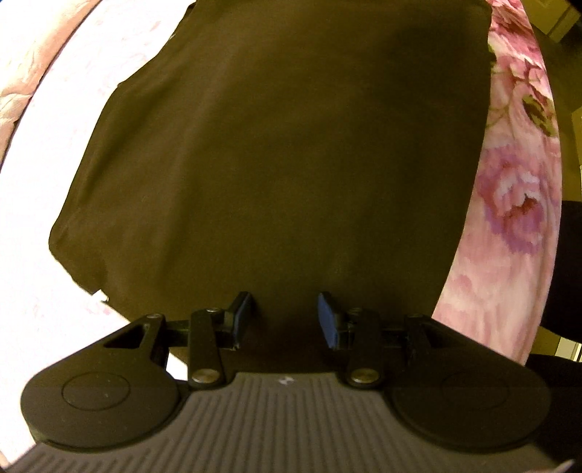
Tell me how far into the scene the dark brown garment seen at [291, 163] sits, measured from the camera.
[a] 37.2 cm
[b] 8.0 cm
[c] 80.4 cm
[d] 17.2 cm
d
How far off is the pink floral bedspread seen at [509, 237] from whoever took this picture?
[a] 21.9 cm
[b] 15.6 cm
b
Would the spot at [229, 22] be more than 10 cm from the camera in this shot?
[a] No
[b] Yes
b
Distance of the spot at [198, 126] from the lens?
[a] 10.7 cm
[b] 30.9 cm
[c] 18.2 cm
c
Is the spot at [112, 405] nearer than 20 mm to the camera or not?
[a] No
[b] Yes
a
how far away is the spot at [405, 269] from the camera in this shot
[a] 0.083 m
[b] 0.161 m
b
